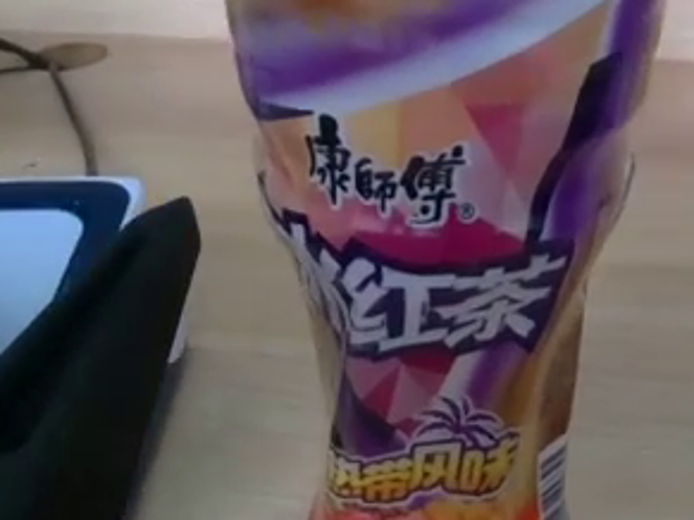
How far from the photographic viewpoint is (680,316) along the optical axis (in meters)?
0.284

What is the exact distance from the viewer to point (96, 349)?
89mm

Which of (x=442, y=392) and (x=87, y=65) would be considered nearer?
(x=442, y=392)

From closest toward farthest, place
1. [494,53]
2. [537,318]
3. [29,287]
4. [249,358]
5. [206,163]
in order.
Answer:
[494,53]
[537,318]
[29,287]
[249,358]
[206,163]

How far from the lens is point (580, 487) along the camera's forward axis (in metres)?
0.230

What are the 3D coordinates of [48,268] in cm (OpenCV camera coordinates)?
(-8.0, 0.2, 22.4)

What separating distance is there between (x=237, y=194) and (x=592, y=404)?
0.201m

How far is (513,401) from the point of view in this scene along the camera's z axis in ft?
0.417

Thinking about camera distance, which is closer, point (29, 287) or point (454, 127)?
point (454, 127)

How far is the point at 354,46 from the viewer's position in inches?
3.48

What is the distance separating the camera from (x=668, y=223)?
1.090ft

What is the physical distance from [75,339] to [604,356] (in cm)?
21.9

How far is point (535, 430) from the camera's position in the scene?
0.137 metres

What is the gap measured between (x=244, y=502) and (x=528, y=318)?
148mm

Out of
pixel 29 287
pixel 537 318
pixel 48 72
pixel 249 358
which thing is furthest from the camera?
pixel 48 72

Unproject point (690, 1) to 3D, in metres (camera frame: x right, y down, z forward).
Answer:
(0.213, -0.161, 0.460)

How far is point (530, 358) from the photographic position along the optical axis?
0.400ft

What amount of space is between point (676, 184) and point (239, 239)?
20.5cm

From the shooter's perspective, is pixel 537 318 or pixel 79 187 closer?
pixel 537 318

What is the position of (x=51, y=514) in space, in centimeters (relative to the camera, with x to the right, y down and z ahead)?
(-2.7, 2.3, 7.6)

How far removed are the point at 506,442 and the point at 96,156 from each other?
13.65 inches

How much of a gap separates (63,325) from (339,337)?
43 mm

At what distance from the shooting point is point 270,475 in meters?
0.244
